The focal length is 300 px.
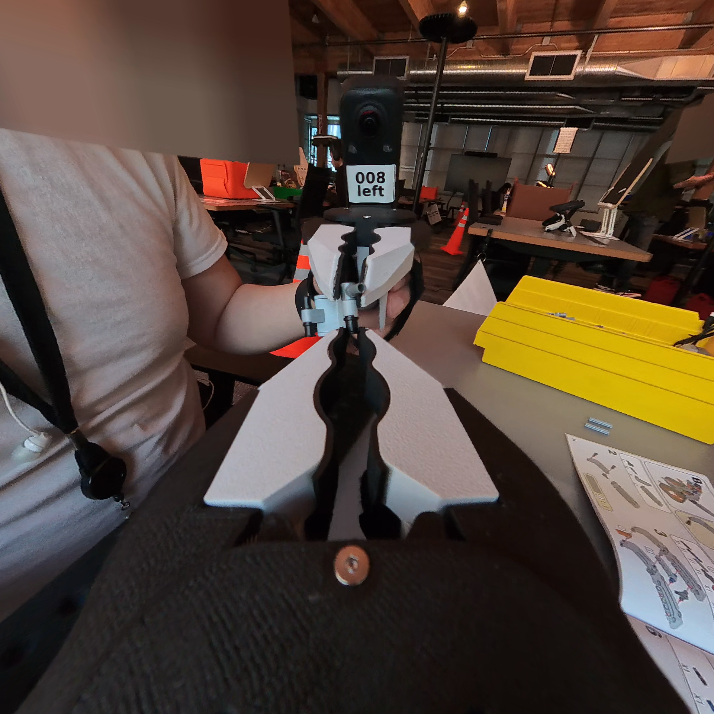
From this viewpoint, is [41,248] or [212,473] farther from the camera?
[41,248]

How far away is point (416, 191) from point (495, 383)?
8.314ft

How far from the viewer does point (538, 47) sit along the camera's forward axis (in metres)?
4.620

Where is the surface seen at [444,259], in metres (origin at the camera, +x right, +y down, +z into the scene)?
(1.336, -1.489, 4.588)

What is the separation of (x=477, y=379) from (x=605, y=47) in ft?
23.057

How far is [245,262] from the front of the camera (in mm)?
3261

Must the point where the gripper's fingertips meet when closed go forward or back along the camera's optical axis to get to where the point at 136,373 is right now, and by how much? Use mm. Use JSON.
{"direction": "forward", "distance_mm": 107}

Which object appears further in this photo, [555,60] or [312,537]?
[555,60]

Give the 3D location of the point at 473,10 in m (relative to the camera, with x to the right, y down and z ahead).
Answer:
(1.690, -5.044, 4.357)

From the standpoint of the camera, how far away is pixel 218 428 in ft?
0.266

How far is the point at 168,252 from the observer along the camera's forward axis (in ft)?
0.972

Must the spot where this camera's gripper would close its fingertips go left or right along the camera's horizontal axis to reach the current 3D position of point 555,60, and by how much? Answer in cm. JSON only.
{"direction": "right", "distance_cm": 290.9}

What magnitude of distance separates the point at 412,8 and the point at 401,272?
5.940m

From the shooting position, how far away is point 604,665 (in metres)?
0.040

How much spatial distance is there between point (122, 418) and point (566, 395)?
50.6 centimetres

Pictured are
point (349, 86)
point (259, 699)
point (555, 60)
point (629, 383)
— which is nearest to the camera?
point (259, 699)

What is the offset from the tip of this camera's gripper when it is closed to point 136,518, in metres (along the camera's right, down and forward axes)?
(-0.043, 0.046, -0.093)

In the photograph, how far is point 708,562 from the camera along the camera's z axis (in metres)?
0.212

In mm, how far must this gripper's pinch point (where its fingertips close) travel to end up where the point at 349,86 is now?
174

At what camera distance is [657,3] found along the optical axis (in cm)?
389.7

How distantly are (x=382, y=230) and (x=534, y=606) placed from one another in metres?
0.200

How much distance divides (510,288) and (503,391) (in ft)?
5.329

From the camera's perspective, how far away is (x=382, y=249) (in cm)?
16.5

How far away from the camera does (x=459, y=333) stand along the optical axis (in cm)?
55.5

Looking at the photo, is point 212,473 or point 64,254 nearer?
point 212,473

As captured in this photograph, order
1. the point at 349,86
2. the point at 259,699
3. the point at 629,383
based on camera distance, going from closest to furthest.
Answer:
1. the point at 259,699
2. the point at 349,86
3. the point at 629,383

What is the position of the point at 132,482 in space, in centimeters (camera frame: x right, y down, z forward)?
(-19.5, 10.9, 26.0)
